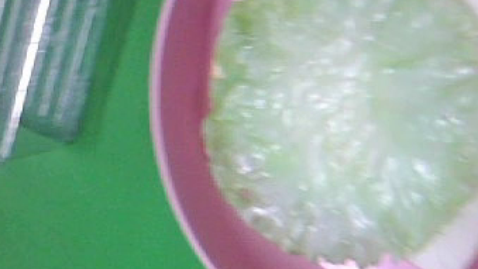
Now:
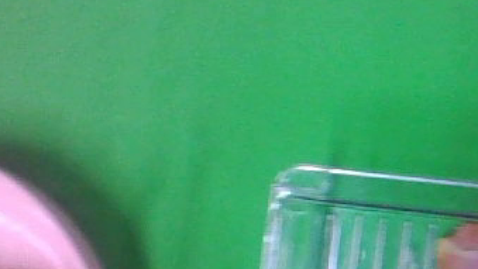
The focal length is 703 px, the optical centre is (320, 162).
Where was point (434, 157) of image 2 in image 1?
out of view
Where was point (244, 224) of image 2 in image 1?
out of view
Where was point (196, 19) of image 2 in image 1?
out of view
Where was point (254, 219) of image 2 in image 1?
out of view
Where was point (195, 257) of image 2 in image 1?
out of view
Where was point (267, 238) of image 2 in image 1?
out of view
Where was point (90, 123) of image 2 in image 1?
out of view
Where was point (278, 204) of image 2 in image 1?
out of view
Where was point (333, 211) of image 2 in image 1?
out of view
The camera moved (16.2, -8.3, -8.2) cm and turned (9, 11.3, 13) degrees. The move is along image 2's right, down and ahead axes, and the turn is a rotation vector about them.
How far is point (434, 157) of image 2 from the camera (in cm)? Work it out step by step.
Same point in image 1: out of view, so can't triangulate
Estimated depth ≈ 30.7 cm
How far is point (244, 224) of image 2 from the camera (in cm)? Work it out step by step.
Same point in image 1: out of view, so can't triangulate
Estimated depth ≈ 32.6 cm
